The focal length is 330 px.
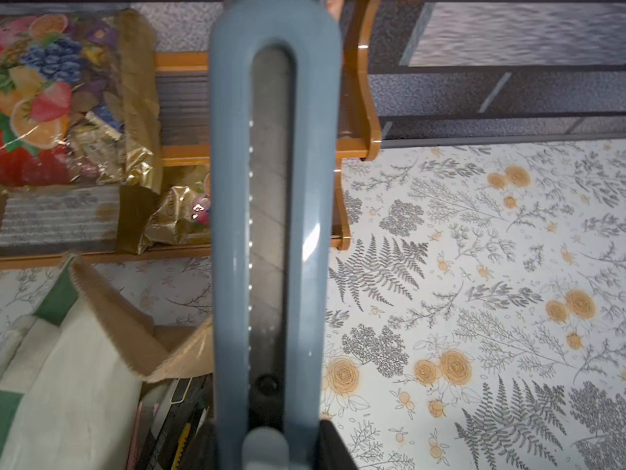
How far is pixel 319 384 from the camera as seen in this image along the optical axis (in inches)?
3.33

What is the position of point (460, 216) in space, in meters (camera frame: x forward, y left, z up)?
(0.555, -0.221, 0.025)

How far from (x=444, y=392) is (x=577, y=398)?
0.567 feet

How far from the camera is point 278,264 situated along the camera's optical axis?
78 millimetres

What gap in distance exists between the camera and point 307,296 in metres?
0.08

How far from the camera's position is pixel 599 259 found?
57.0 cm

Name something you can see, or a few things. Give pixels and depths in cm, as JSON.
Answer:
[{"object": "art knife", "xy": [273, 220], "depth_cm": 7.6}, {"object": "red-gold snack bag", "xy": [15, 105], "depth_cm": 24.2}]

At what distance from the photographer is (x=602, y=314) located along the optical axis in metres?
0.53

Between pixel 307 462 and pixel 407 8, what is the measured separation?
483mm

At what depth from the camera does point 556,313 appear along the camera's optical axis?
1.685 feet

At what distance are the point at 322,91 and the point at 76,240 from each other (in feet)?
1.56

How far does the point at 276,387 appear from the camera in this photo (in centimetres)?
8.3

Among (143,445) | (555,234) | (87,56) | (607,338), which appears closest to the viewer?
(87,56)

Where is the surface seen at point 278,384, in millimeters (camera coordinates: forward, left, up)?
(83, 9, -36)

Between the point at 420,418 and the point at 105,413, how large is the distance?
349 millimetres

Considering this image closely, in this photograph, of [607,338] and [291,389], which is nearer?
[291,389]

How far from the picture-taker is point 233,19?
6.8cm

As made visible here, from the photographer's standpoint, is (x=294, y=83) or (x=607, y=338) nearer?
(x=294, y=83)
